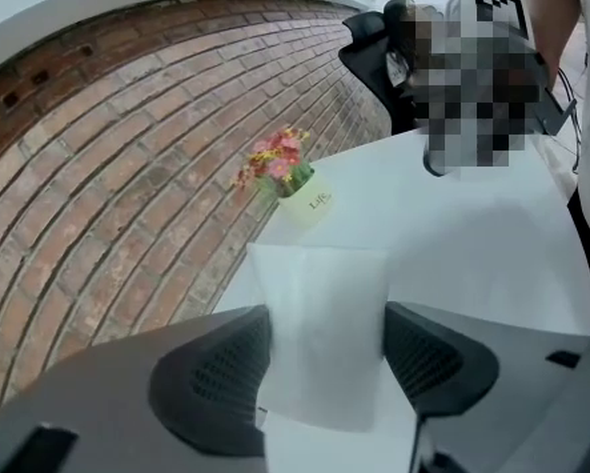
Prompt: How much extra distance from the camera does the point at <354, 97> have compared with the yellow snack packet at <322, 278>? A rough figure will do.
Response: Not in frame

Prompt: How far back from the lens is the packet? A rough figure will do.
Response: ~9 centimeters

